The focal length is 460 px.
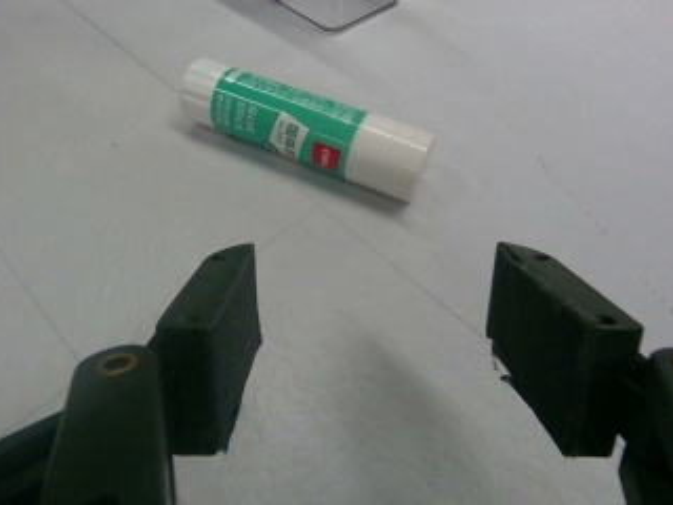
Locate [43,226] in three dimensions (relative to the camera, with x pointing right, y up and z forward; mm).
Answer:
(-101, 9, 157)

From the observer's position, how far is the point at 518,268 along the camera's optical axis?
8.7cm

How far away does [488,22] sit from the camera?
0.833 ft

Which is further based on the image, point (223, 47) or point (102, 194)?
point (223, 47)

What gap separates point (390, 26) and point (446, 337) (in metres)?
0.18

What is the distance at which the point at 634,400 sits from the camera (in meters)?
0.07

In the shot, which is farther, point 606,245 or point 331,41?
point 331,41

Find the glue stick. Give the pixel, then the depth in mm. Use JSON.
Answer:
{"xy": [303, 125], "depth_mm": 162}

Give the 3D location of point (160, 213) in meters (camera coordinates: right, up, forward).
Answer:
(-0.063, 0.014, 0.163)

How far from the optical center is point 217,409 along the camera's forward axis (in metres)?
0.07

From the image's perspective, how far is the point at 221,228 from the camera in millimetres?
161

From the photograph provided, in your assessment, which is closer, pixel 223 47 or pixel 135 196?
pixel 135 196

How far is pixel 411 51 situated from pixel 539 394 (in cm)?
19.8

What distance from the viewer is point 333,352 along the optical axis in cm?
13.9

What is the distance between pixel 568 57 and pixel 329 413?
8.72 inches

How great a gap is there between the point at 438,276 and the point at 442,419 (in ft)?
0.16

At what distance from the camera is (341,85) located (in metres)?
0.21

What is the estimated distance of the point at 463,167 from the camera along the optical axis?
0.614 ft
